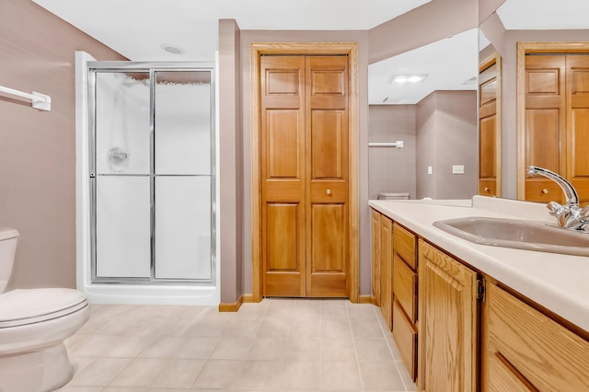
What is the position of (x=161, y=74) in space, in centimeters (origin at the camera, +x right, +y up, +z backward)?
(-115, 105, -264)

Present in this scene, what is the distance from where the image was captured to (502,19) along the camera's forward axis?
168cm

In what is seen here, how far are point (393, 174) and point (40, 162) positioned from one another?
2.71 meters

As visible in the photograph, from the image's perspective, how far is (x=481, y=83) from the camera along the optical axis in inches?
76.2

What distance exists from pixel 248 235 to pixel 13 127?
1767mm

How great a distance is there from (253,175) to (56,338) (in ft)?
5.37

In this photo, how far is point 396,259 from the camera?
178 cm

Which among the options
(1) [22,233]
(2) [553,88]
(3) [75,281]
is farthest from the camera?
(3) [75,281]

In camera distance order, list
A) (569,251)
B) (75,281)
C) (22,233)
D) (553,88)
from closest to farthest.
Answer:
(569,251)
(553,88)
(22,233)
(75,281)

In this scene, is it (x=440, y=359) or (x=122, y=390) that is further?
(x=122, y=390)

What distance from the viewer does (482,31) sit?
6.38 ft

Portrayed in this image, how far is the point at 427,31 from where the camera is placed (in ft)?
7.65

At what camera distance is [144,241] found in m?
2.73

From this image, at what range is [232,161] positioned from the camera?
2467 millimetres

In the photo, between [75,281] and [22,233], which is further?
[75,281]

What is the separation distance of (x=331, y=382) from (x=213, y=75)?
94.4 inches

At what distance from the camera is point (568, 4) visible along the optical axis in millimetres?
1254

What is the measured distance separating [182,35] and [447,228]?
2654 millimetres

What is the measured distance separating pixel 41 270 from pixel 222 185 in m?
1.44

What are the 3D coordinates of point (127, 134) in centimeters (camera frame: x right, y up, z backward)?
(-148, 54, -270)

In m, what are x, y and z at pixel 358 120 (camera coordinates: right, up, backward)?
(0.54, 0.65, -2.59)

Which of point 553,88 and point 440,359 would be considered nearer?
point 440,359

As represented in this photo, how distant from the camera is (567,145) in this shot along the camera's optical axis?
1.31 meters
